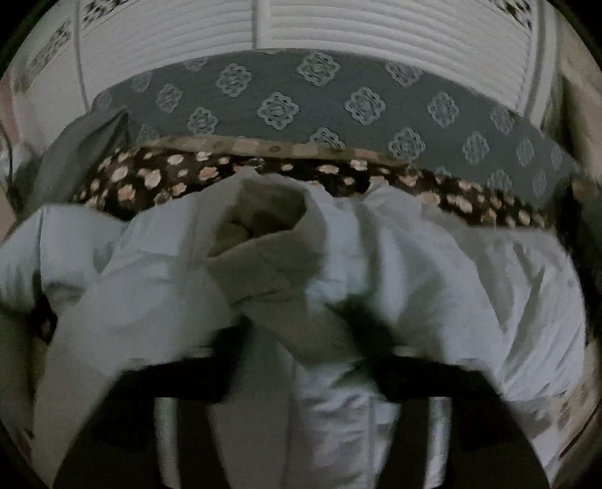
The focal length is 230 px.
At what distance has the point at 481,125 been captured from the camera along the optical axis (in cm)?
36.8

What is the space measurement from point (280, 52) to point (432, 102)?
342 millimetres

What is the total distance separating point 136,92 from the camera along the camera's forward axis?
41.1 cm

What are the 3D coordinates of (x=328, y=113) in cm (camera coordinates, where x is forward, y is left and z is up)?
(42.7, -5.3, 28.0)

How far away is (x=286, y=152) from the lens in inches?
17.44

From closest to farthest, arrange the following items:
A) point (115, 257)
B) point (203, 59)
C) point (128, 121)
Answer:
point (115, 257)
point (203, 59)
point (128, 121)

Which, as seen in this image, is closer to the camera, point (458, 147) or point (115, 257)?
point (115, 257)

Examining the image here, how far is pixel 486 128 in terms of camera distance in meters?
0.37

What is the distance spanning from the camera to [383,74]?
36.4cm

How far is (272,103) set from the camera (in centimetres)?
42.6

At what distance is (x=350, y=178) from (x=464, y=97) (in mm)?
359

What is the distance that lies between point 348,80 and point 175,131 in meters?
0.42

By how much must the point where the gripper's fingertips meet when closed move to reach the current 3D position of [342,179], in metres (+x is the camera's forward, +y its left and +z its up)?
(0.268, -0.070, 0.158)

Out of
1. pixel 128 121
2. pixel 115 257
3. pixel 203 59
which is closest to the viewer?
pixel 115 257

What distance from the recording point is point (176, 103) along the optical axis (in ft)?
1.41

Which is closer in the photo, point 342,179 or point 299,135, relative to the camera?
point 342,179

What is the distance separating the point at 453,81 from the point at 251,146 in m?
0.48

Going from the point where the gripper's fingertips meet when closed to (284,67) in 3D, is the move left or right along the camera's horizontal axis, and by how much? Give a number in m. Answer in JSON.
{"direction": "left", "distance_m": 0.039}

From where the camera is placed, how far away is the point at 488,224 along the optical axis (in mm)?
344

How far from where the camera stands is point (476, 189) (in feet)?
1.33

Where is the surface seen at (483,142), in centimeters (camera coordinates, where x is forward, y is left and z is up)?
(38.5, -42.6, 24.9)

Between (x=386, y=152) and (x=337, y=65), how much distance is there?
0.716 feet

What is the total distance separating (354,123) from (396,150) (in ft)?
0.35

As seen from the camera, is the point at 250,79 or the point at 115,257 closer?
the point at 115,257

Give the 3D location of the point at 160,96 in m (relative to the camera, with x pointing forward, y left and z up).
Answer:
(0.420, 0.366, 0.389)

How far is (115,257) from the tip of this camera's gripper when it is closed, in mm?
223
